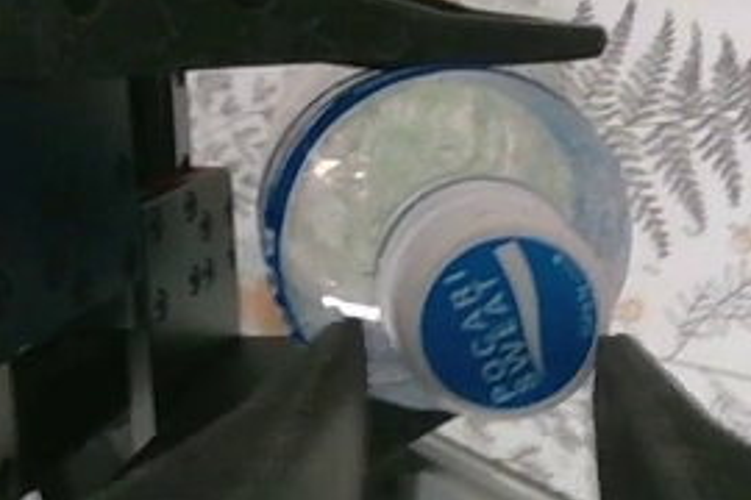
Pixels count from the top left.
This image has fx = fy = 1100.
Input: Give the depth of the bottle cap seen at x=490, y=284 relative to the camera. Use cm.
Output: It's about 14.3 cm away.
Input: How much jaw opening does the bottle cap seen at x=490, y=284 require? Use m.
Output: Looks like 0.034 m.
